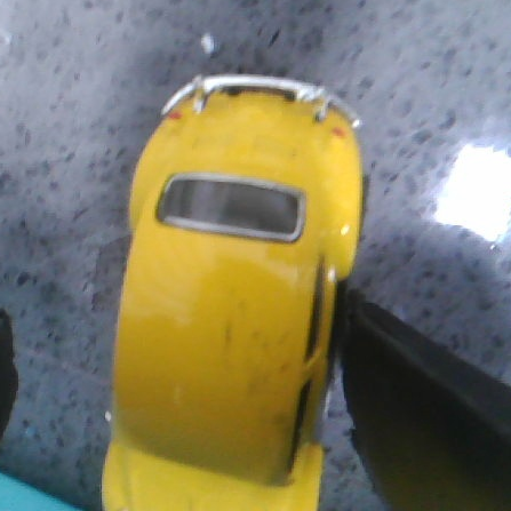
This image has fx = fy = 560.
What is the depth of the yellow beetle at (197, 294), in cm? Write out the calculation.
Physical size ≈ 3.5 cm
Edges: (124, 287), (333, 308)
Size in pixels = √((333 − 124)² + (308 − 287)²) = 210 px
Depth = focal length × physical size / size in pixels = 560 × 3.5 / 210 = 9.3 cm
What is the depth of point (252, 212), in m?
0.092
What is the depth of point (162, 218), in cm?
9.6
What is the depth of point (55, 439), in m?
0.154
